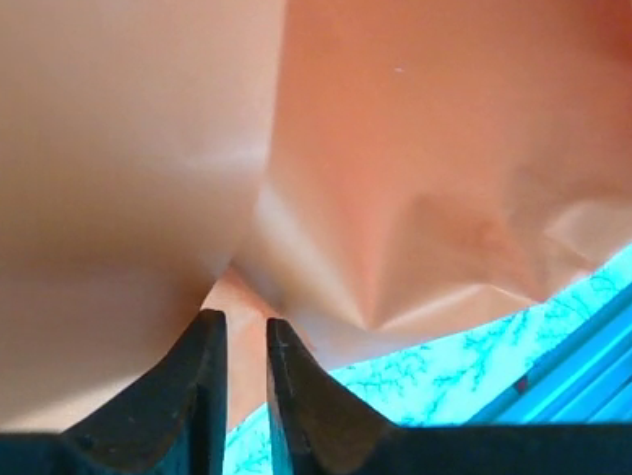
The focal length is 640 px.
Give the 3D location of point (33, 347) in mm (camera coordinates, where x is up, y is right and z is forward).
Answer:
(-25, -63, 136)

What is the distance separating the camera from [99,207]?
0.12 meters

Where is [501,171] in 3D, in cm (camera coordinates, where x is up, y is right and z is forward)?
(1.7, 4.7, 17.0)

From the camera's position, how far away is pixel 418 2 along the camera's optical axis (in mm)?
152

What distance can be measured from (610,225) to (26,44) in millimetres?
141

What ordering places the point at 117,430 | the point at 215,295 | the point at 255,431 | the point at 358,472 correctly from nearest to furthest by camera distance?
the point at 358,472, the point at 117,430, the point at 215,295, the point at 255,431

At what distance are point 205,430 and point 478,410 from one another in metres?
0.21

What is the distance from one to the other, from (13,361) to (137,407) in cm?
6.5

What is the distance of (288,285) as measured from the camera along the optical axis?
14.8cm

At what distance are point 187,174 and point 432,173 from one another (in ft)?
0.22

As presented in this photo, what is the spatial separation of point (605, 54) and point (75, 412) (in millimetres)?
154

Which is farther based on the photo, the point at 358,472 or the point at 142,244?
the point at 142,244

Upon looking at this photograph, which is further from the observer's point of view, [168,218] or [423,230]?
[423,230]

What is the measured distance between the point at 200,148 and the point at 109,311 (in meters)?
0.04

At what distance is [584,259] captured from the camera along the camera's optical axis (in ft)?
0.54

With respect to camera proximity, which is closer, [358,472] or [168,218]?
[358,472]

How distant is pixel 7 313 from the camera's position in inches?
5.08

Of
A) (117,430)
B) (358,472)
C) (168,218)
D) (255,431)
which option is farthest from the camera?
(255,431)

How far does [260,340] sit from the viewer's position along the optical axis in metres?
0.17

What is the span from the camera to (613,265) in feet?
1.02

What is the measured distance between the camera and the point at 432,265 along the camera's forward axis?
6.06 inches

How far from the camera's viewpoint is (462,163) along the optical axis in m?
0.17

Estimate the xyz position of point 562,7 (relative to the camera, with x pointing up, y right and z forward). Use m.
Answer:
(0.054, 0.057, 0.157)
